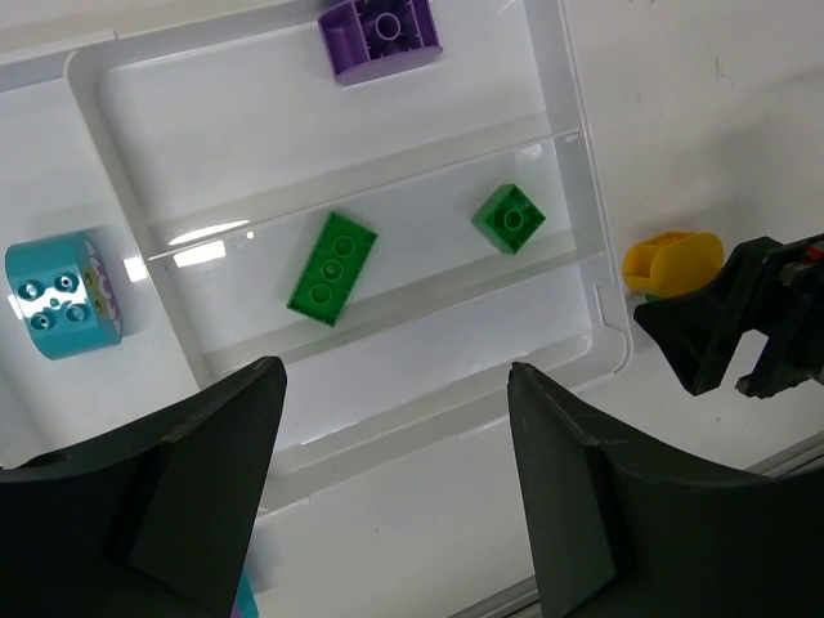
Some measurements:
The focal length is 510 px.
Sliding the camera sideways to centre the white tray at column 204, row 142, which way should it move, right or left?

left

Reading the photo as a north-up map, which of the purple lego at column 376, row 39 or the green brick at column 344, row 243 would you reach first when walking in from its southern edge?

the green brick

